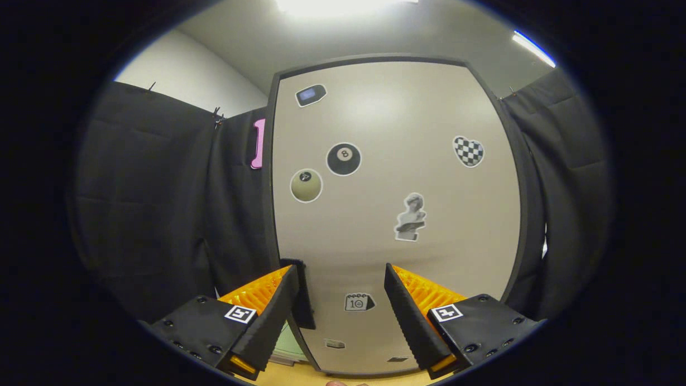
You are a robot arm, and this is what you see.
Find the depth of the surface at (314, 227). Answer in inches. 8.3 in.
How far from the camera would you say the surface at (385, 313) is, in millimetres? 189 mm.
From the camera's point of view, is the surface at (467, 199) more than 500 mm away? No.
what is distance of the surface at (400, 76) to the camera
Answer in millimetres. 207 mm.
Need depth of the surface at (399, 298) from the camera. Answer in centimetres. 10.1 cm.
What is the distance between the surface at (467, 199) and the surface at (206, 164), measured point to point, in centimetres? 118.9 cm.
